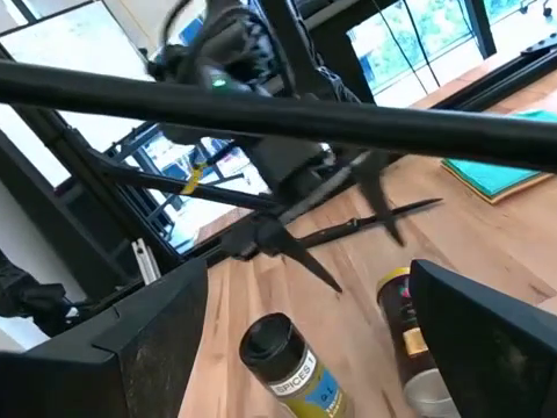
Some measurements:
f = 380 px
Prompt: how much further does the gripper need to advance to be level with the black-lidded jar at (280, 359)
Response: 9.9 centimeters

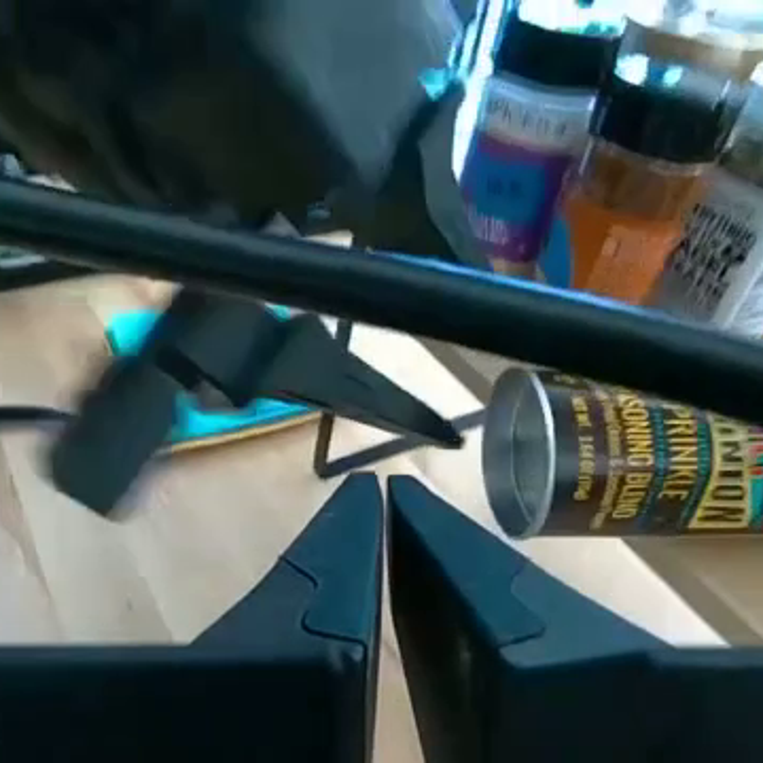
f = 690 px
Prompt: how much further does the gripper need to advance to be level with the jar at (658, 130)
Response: 13.8 centimeters

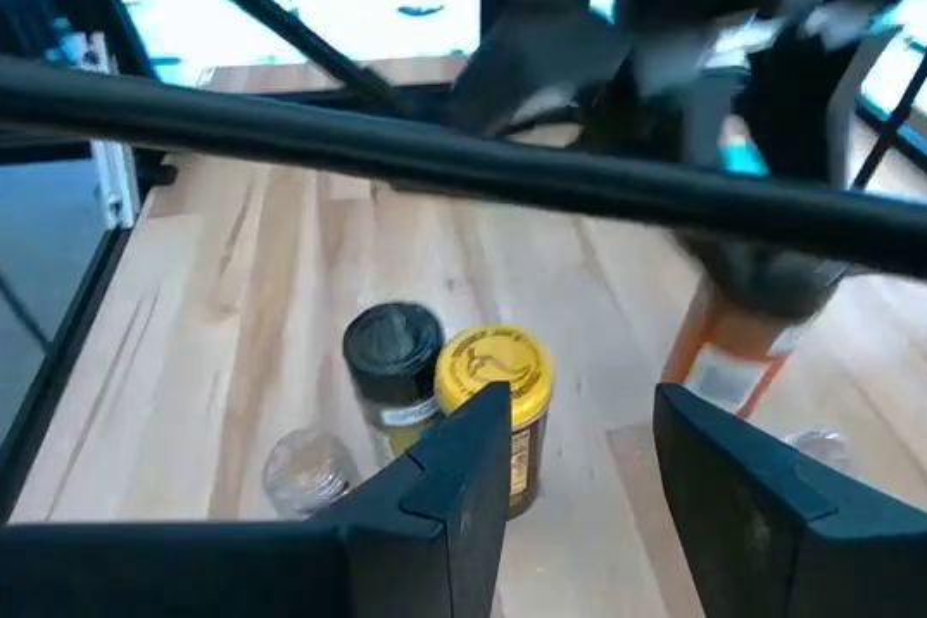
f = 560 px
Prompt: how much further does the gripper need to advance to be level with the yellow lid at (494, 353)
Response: 11.9 centimeters

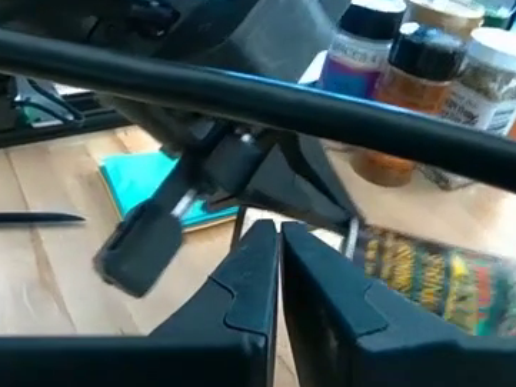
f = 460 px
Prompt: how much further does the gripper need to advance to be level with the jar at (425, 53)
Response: 19.1 centimeters

